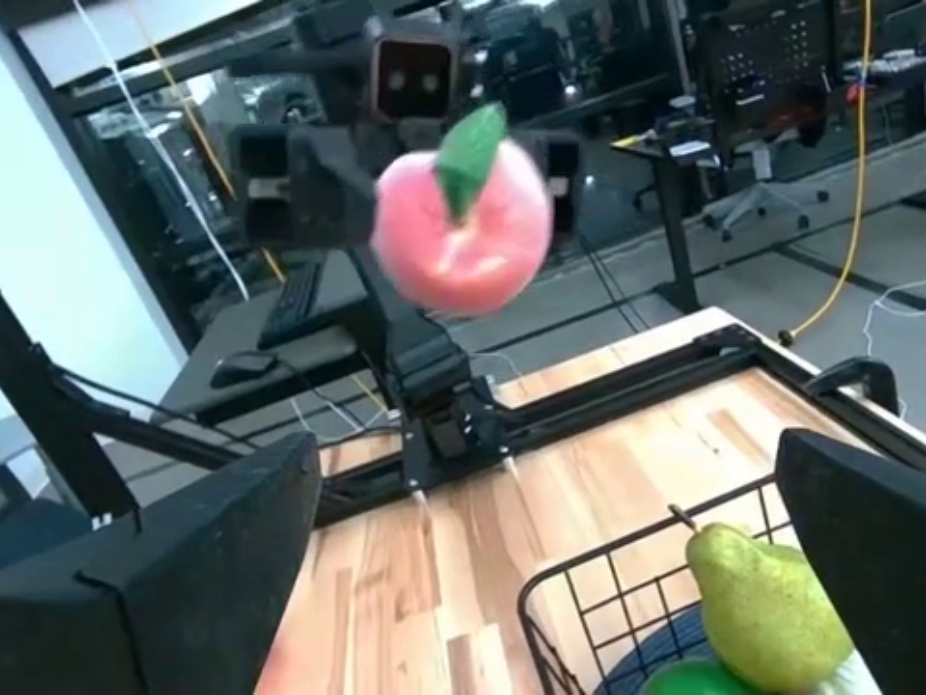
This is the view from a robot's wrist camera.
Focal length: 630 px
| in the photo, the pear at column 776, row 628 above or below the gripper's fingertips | below |
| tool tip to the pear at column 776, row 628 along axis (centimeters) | 15.0 |
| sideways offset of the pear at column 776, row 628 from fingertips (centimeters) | right: 13.1 |
